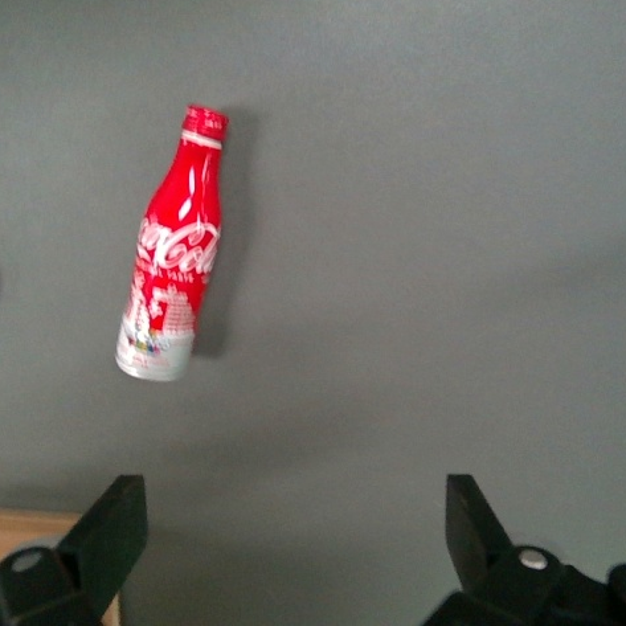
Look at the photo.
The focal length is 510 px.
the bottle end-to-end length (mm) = 183
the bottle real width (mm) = 50
